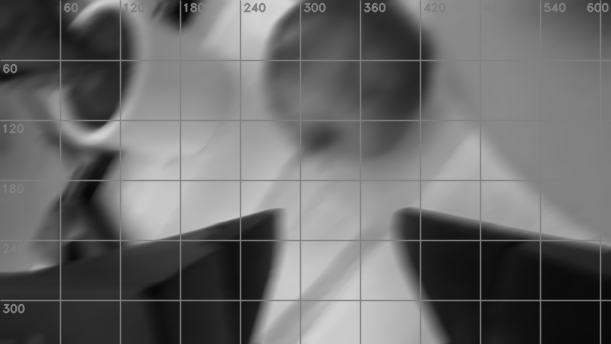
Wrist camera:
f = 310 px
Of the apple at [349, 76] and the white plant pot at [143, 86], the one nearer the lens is the apple.
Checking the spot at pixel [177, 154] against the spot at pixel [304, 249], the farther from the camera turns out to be the spot at pixel [177, 154].
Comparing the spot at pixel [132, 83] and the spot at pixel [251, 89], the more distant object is the spot at pixel [251, 89].
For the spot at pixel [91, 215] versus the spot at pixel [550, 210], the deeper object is the spot at pixel [91, 215].
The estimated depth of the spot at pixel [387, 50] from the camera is 0.129 m.
